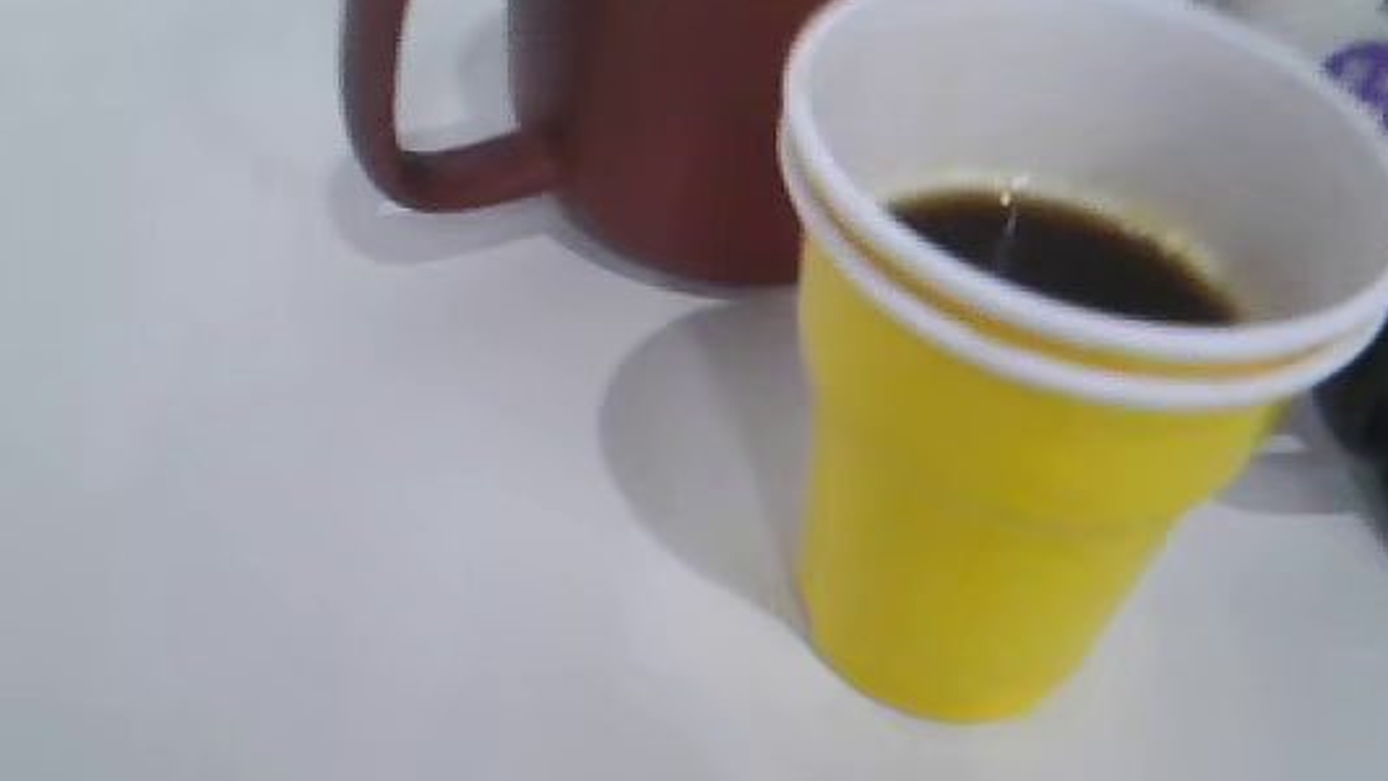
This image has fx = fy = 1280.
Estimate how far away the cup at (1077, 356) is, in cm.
14.1
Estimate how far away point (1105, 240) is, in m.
0.175
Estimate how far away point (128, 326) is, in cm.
21.9
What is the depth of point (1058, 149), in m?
0.177
